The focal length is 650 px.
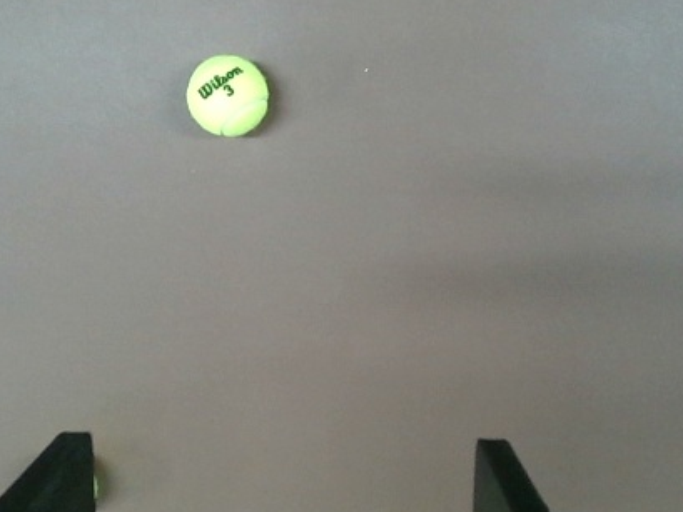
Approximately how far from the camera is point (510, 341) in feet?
2.08

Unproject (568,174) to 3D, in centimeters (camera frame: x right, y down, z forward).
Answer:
(20.9, -7.6, 59.8)

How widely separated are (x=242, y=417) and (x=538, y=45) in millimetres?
451

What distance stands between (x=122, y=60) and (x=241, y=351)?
29.5cm

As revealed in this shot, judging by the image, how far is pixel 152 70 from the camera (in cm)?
57.6

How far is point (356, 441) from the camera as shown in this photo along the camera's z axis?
0.66m

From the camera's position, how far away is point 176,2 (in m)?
0.56

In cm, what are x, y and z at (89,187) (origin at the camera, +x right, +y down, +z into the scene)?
(-23.7, -6.5, 60.0)

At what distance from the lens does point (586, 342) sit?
63.5 centimetres

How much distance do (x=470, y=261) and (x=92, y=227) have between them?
35.9 cm

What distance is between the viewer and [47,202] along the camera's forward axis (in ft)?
1.98

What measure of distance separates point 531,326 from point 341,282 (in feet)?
0.62

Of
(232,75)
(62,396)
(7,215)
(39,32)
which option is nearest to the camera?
(232,75)

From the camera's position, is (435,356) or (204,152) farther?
(435,356)

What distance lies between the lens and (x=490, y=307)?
0.63m

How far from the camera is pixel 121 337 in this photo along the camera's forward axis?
0.63 meters

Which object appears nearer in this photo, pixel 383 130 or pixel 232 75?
pixel 232 75

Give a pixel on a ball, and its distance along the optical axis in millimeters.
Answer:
[229,95], 525 millimeters
